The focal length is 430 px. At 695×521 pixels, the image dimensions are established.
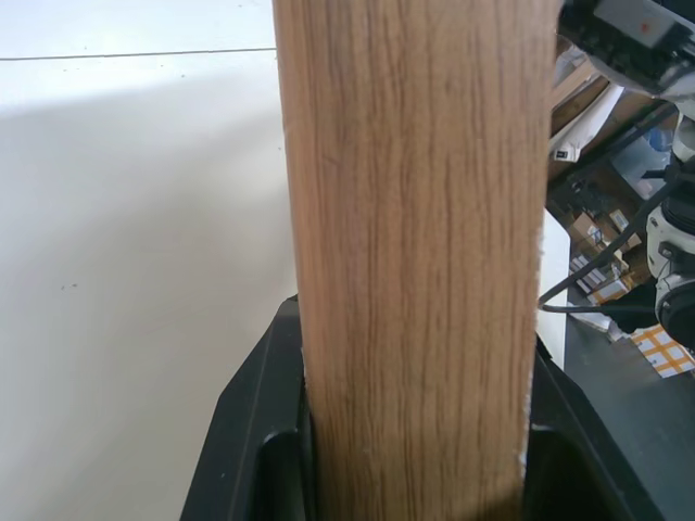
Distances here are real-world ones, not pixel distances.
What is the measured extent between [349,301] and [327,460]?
2.4 cm

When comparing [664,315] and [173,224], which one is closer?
[173,224]

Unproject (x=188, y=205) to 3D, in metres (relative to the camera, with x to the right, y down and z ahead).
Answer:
(-0.086, -0.031, 0.233)

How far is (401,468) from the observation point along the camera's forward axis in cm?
5.9

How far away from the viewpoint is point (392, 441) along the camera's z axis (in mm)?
59

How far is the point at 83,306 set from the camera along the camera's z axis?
174 millimetres

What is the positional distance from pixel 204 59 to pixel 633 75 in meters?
0.27

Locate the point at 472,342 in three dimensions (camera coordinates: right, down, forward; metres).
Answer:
(0.017, 0.011, 0.059)

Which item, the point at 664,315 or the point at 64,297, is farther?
the point at 664,315

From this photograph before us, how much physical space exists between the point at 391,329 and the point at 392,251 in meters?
0.01

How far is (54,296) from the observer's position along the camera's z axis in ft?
0.56

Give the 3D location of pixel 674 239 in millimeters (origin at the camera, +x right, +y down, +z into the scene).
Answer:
(239, -16, 308)

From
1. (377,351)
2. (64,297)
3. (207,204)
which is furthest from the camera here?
(207,204)

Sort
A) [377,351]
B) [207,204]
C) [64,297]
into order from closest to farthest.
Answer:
1. [377,351]
2. [64,297]
3. [207,204]

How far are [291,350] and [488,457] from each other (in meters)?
0.03

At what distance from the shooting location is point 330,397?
0.06m

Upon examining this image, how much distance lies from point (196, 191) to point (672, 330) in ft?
1.15

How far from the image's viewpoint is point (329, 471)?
0.06 metres

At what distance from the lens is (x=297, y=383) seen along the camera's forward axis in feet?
0.21

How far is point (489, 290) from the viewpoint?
5.9 centimetres

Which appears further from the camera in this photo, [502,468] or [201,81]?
[201,81]

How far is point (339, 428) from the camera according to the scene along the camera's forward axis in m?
0.06
